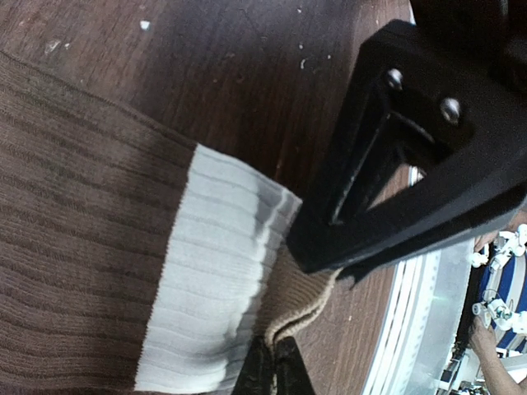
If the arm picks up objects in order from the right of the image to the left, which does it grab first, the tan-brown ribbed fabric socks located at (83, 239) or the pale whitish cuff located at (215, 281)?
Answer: the pale whitish cuff
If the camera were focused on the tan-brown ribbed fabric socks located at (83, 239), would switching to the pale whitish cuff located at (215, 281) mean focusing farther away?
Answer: yes
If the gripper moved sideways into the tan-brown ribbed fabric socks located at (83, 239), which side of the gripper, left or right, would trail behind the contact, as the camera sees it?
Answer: right
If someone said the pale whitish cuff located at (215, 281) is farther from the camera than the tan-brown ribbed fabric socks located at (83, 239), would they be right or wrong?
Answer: right
